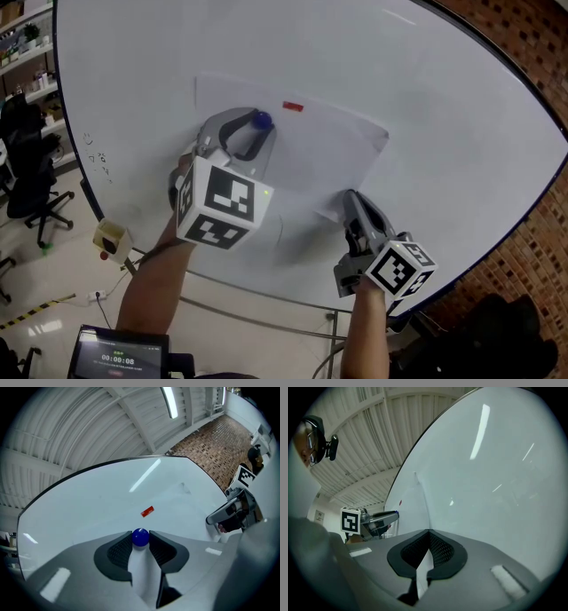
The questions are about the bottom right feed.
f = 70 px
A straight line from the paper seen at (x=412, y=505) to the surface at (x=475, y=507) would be 0.135 m long.
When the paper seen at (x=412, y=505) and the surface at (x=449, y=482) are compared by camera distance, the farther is the paper seen at (x=412, y=505).
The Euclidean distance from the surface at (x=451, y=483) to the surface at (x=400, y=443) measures 1.535 m.
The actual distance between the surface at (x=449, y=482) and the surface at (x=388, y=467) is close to 1.833 m.
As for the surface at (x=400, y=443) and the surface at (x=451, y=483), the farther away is the surface at (x=400, y=443).
